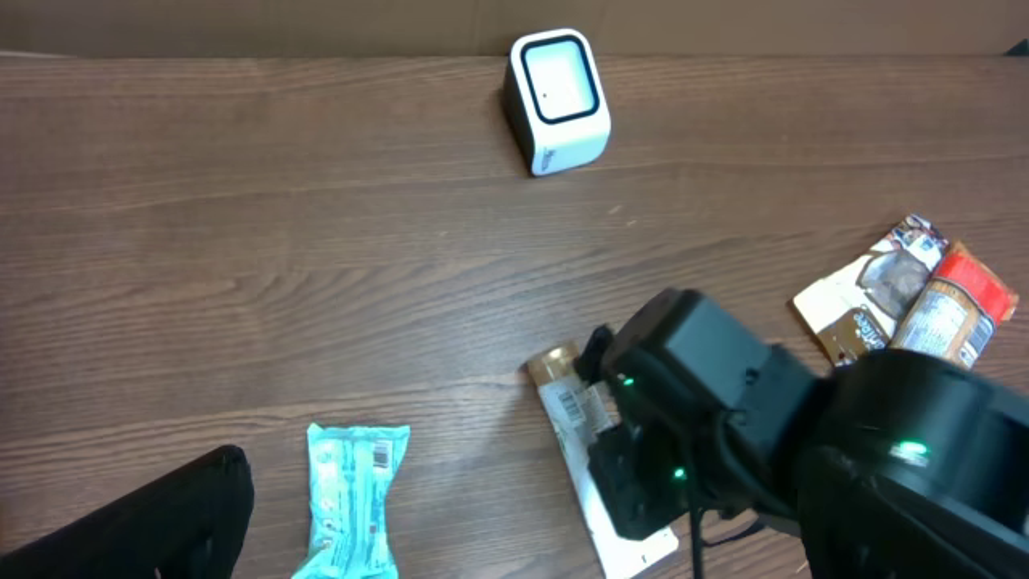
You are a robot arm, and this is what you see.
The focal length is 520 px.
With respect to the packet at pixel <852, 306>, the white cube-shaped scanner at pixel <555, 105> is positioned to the left in the frame.
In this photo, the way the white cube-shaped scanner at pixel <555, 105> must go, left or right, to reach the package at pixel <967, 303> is right.
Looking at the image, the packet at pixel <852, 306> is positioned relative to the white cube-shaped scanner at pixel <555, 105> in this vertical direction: down.
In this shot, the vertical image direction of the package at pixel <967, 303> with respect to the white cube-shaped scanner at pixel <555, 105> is down.
